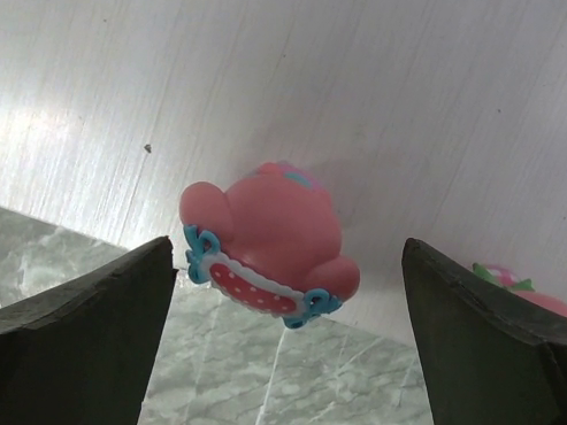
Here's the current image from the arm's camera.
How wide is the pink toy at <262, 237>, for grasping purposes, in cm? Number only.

4.4

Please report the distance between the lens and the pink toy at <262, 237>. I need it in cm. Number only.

12.2

